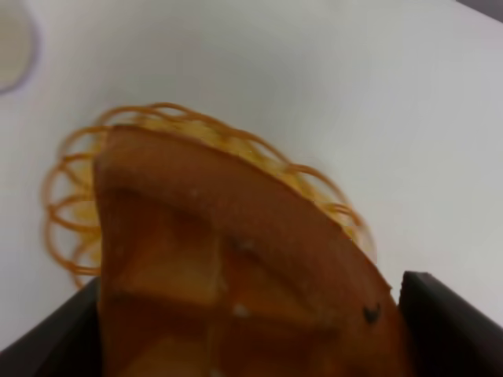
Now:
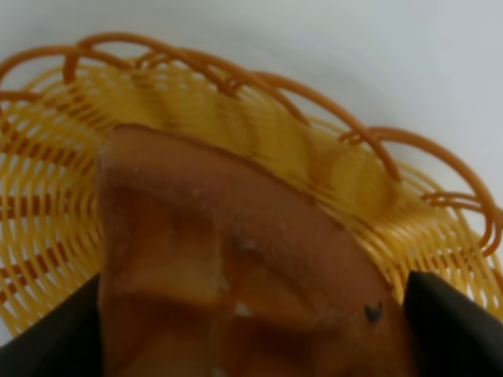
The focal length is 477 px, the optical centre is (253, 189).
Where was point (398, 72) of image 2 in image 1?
[328, 148]
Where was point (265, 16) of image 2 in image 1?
[257, 109]
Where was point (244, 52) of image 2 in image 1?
[243, 127]
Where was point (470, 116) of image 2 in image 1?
[366, 177]
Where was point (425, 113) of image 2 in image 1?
[341, 173]
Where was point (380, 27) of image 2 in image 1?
[320, 122]
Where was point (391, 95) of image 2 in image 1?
[323, 161]
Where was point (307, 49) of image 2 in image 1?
[278, 130]
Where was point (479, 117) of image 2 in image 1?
[371, 179]
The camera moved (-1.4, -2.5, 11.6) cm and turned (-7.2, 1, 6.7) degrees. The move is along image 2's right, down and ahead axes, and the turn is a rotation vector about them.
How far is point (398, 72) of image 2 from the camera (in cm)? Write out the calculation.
Same point in image 1: (328, 148)
Lens distortion: small
Without the rotation = (328, 148) rotated by (7.2, -1, -6.7) degrees = (312, 79)
Disparity in x = 312 − 398 = -86 px
Pixels from centre = 312 − 253 = 59 px
Depth = (focal length × move right − pixels from centre × move ahead) / disparity = (477 × (-1.4) − 59 × 11.6) / (-86) = (-667.8 − 684.4) / (-86) = -1352.2 / (-86) = 15.7 cm
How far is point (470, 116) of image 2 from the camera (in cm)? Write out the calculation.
Same point in image 1: (366, 177)
Lens distortion: small
Without the rotation = (366, 177) rotated by (7.2, -1, -6.7) degrees = (353, 104)
Disparity in x = 353 − 470 = -117 px
Pixels from centre = 353 − 253 = 100 px
Depth = (focal length × move right − pixels from centre × move ahead) / disparity = (477 × (-1.4) − 100 × 11.6) / (-117) = (-667.8 − 1160) / (-117) = -1827.8 / (-117) = 15.6 cm
